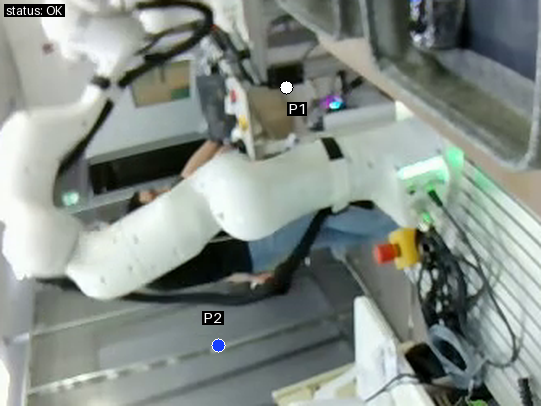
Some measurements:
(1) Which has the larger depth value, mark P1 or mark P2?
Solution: mark P2
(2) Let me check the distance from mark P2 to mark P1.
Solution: 2.40 metres
